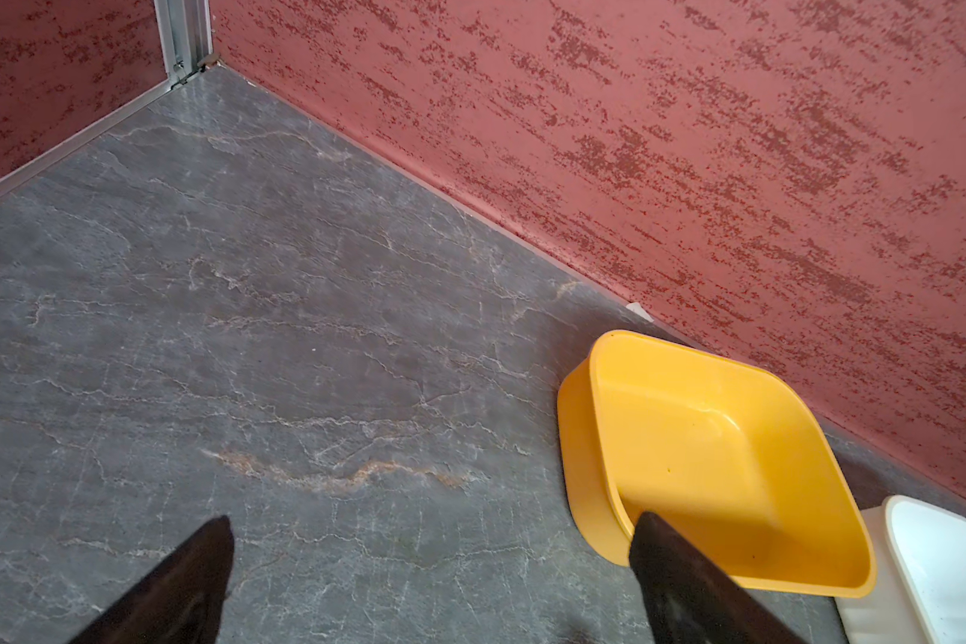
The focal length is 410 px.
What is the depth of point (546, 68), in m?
0.35
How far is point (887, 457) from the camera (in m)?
0.51
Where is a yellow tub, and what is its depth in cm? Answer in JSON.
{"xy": [690, 438], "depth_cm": 38.4}
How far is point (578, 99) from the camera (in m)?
0.35
